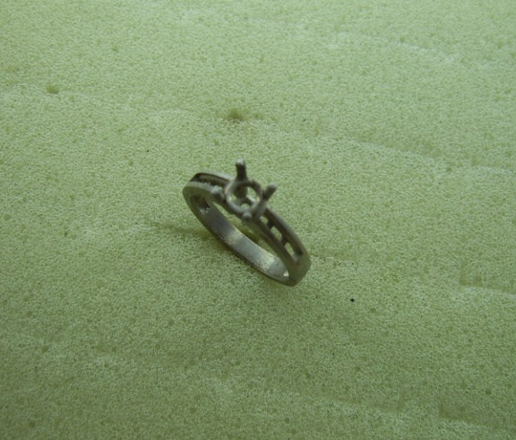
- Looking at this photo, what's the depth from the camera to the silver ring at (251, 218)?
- Looks like 9.9 cm.
